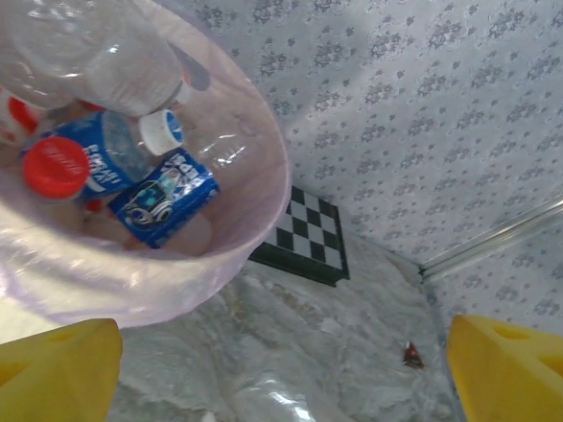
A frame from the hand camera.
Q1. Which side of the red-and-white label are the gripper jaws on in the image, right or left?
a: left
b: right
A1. b

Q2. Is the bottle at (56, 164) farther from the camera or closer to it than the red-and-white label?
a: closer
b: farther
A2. a

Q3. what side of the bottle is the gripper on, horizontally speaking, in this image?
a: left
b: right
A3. b

